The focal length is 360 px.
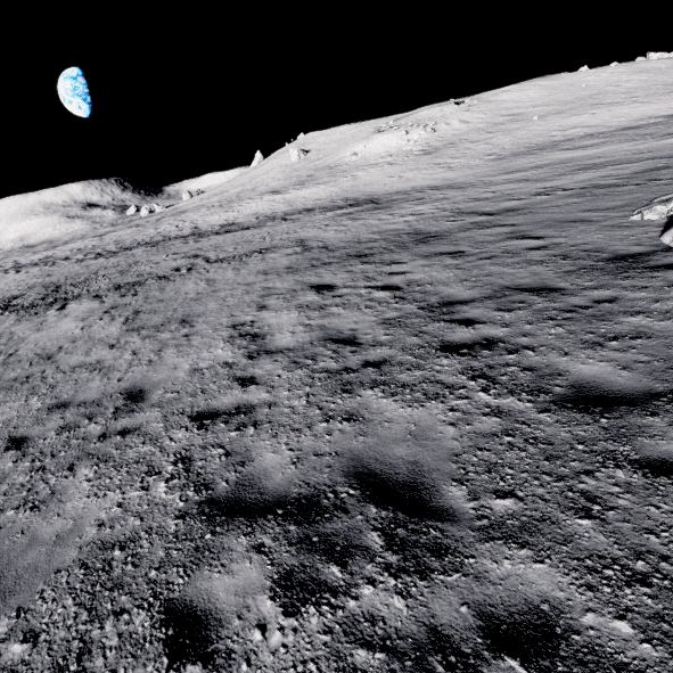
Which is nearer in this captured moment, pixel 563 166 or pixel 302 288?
pixel 302 288

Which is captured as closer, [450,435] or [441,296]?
[450,435]

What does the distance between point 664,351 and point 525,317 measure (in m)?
2.05

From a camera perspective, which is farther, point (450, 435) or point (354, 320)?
point (354, 320)

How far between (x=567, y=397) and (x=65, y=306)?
64.3 feet

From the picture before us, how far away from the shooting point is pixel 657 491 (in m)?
2.78

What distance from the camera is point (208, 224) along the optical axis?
1517 inches

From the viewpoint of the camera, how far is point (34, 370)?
9848 millimetres

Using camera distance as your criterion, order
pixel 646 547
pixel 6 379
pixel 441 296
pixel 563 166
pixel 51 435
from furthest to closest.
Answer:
pixel 563 166 > pixel 6 379 > pixel 441 296 > pixel 51 435 > pixel 646 547

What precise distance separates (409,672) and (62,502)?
4619 mm

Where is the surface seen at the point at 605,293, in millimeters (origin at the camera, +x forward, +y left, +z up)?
(6413, -4809, 772)

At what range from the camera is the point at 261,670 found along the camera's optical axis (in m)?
2.36

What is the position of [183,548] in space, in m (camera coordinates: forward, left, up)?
(3.48, 1.45, -2.02)

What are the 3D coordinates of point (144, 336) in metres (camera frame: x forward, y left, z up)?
(10.42, 5.43, 0.00)

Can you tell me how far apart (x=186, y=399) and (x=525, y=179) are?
893 inches

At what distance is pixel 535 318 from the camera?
6147 millimetres

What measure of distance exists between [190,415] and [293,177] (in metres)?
56.2

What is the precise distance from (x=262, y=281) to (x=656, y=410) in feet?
37.8

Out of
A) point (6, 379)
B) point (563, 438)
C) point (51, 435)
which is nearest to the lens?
point (563, 438)

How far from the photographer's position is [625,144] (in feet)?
83.5

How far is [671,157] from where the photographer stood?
1755 cm

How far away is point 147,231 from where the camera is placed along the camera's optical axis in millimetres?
46688

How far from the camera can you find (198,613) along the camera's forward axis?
2.83m
